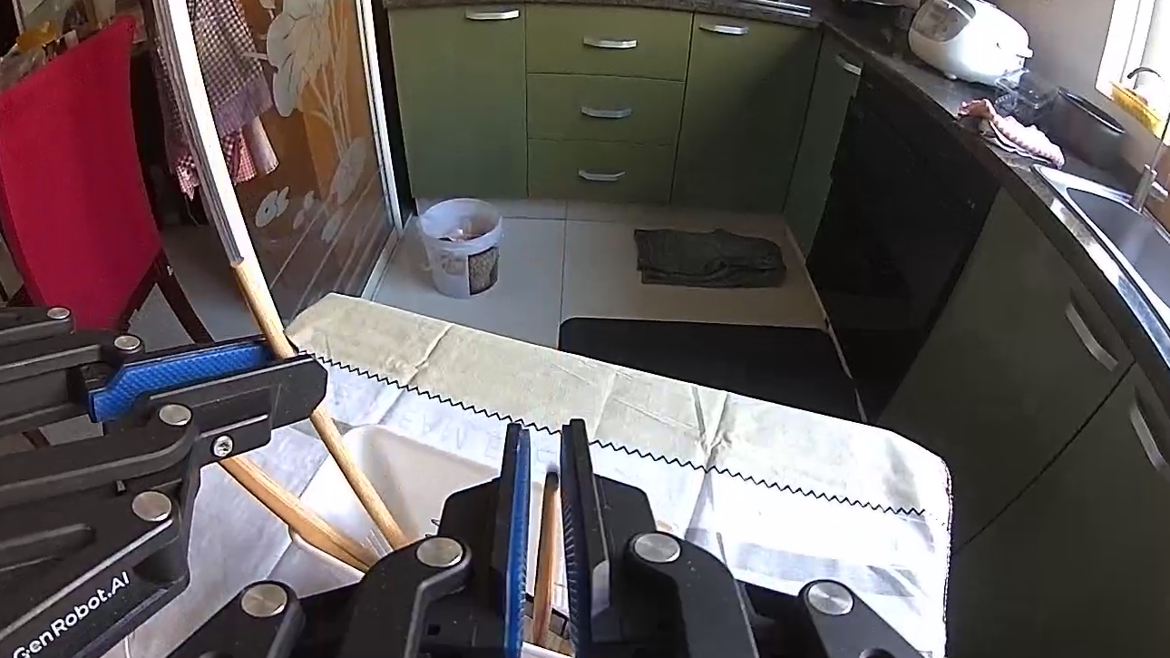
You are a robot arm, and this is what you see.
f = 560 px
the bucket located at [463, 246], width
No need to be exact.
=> 22 cm.
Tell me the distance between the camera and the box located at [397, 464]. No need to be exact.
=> 23 cm.
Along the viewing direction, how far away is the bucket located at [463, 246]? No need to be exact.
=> 148 cm.
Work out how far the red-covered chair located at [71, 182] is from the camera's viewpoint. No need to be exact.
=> 73 cm.
